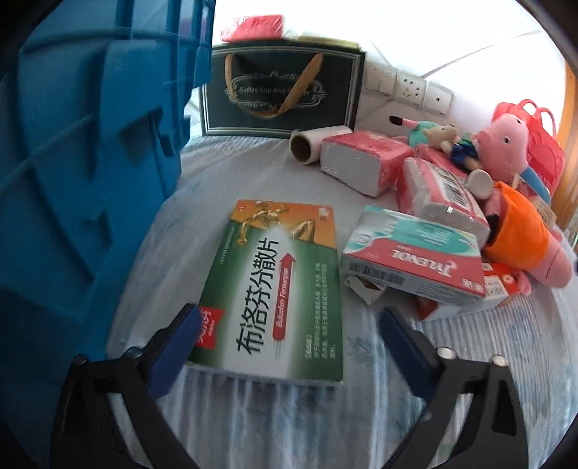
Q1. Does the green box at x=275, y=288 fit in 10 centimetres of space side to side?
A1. Yep

